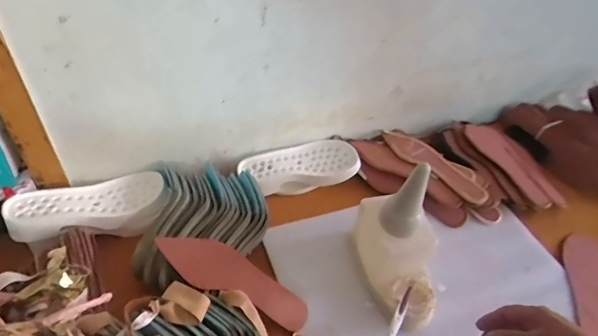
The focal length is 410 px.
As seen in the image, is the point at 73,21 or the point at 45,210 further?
the point at 45,210

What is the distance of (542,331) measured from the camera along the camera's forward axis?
43.9 centimetres

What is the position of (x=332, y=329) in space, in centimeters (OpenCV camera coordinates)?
(5.2, 25.4, 63.8)

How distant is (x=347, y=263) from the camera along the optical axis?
71.7 centimetres

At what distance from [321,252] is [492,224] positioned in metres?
0.36

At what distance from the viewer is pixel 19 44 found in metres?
0.56

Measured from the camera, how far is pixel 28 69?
0.58m

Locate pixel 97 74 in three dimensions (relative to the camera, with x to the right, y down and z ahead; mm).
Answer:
(-313, -145, 630)

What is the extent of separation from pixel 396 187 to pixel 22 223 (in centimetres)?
68.1

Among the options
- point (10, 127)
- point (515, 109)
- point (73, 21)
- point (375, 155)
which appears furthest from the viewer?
point (515, 109)

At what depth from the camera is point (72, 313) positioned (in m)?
0.50

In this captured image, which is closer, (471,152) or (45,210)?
(45,210)

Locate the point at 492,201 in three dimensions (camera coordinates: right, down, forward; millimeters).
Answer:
(390, 68, 822)

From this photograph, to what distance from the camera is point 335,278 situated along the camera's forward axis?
2.284 feet

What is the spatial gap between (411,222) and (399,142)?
1.056 feet

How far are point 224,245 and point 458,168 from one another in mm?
517

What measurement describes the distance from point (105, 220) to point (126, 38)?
0.983 feet

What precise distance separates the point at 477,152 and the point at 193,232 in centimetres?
64.3

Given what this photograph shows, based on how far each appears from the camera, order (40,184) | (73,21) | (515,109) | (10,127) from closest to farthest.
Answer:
1. (73,21)
2. (10,127)
3. (40,184)
4. (515,109)

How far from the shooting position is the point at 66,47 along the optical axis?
0.58 meters

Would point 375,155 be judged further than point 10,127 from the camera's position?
Yes

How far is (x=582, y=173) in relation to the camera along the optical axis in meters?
0.91

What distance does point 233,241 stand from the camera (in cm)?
68.6
